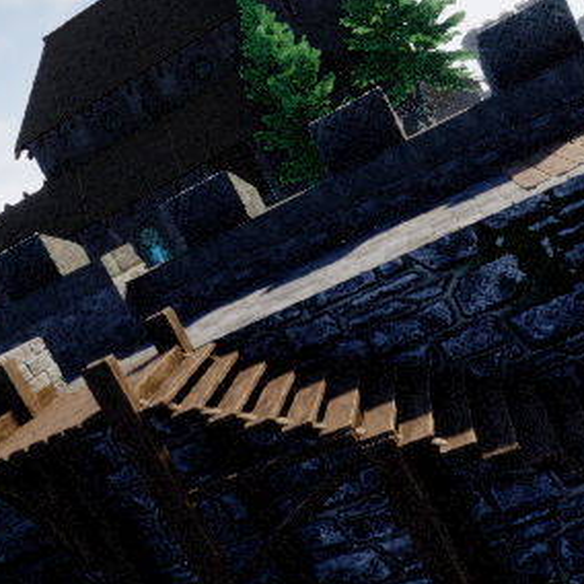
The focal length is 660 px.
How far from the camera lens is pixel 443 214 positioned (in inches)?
354

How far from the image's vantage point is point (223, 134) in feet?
107

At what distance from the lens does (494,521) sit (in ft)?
27.5

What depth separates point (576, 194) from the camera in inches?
283

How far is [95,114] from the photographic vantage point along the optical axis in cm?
3658

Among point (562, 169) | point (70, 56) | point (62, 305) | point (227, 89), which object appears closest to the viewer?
point (562, 169)

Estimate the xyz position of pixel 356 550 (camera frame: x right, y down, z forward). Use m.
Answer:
(0.85, 3.40, 8.84)

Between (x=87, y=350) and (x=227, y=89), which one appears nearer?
(x=87, y=350)

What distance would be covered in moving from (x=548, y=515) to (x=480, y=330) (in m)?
2.51

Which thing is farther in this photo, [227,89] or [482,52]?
[227,89]

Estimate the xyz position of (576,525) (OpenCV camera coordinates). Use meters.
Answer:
(3.45, 2.82, 8.20)

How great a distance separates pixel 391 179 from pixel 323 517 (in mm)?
5412

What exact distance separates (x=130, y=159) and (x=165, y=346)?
28335mm

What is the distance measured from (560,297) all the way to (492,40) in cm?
491

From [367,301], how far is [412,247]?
0.84 m

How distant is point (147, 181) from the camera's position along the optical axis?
111 ft

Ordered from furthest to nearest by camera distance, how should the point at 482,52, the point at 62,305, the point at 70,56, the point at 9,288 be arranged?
the point at 70,56, the point at 9,288, the point at 62,305, the point at 482,52

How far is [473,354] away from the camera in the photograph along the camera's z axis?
7.85 meters

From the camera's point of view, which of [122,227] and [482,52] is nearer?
[482,52]

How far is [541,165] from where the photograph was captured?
8646mm

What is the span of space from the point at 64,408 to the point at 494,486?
5377mm

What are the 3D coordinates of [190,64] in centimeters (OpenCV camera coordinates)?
(-551, -1229, 3495)

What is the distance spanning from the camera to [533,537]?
8342mm
